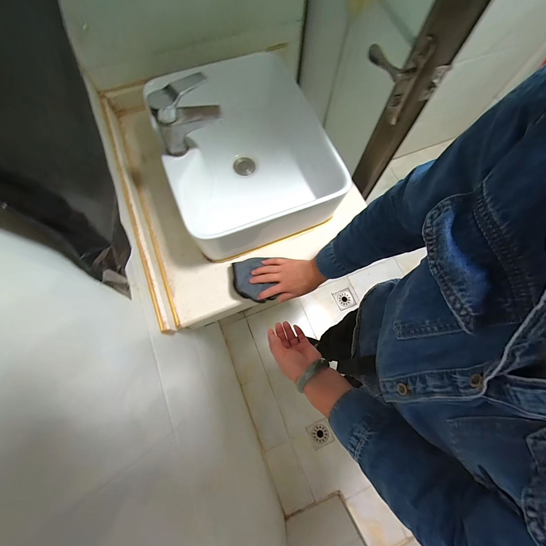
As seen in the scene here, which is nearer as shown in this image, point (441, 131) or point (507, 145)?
point (507, 145)

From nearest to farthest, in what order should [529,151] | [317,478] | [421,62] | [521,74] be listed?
1. [529,151]
2. [421,62]
3. [317,478]
4. [521,74]

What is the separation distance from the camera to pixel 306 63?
1.164m

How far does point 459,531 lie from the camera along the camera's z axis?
0.244 metres

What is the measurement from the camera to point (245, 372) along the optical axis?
4.144 feet

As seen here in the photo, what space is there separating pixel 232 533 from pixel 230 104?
1005mm

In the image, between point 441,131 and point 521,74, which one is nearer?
point 521,74

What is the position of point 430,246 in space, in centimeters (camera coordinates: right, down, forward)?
(13.6, -2.3, 22.2)

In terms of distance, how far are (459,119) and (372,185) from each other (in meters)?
1.323

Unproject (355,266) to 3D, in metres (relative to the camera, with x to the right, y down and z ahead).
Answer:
(0.170, -0.013, 0.525)

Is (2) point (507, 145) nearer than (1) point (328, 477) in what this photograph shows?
Yes

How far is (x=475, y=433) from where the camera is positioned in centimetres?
22.0

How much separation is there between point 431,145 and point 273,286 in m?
1.739

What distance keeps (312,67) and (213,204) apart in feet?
3.255

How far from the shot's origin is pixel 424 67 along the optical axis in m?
0.440

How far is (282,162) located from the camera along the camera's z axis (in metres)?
0.734

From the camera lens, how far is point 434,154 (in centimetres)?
169.5

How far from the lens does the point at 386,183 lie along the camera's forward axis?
1670 millimetres

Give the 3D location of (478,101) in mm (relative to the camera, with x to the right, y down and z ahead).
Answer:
(1134, -946, 1414)

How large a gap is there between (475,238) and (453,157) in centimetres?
11.1

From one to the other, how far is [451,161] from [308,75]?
127.3 cm

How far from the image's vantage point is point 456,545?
24.2 centimetres

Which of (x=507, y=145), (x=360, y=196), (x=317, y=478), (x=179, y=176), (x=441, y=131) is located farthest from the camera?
(x=441, y=131)
